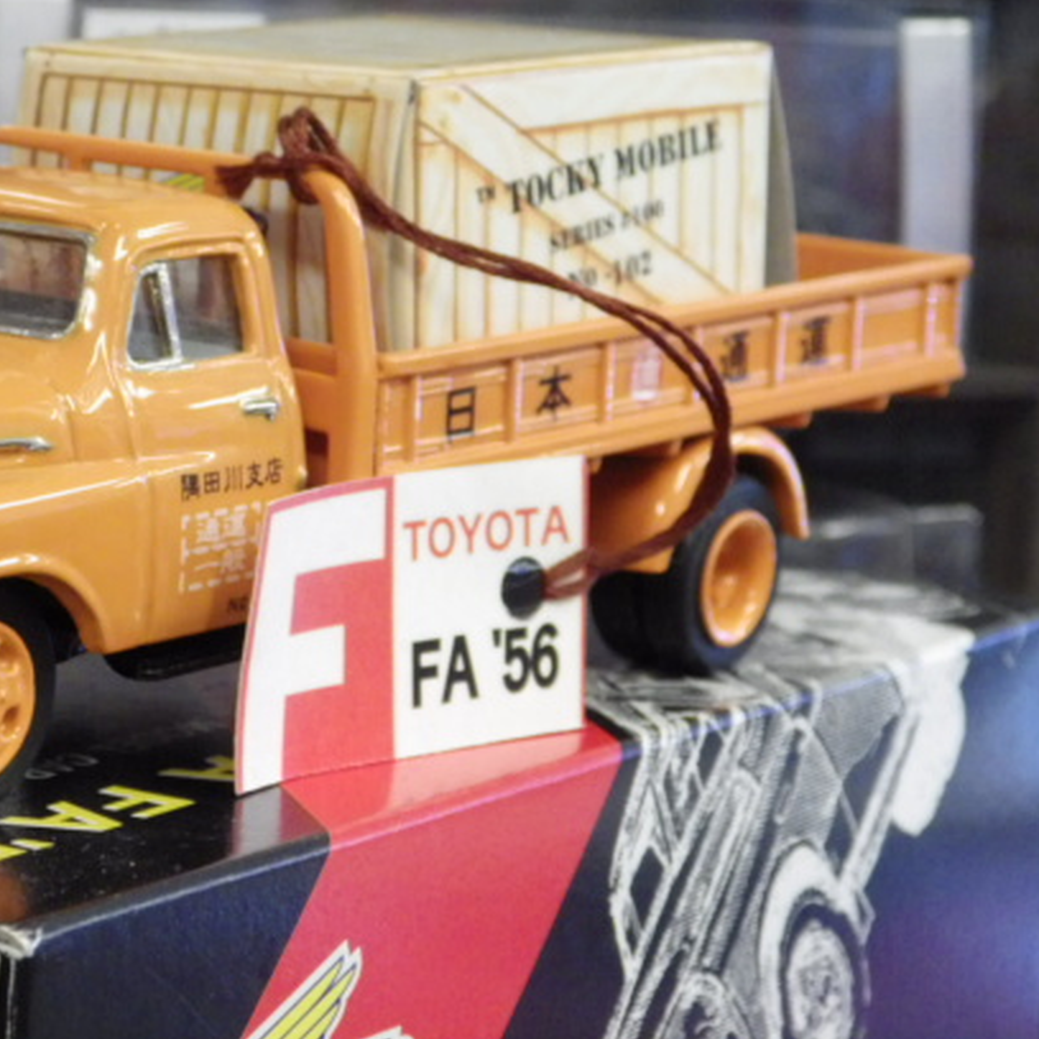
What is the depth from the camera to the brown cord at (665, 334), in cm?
38.2
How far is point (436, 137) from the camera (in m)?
0.384
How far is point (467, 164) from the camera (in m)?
0.384
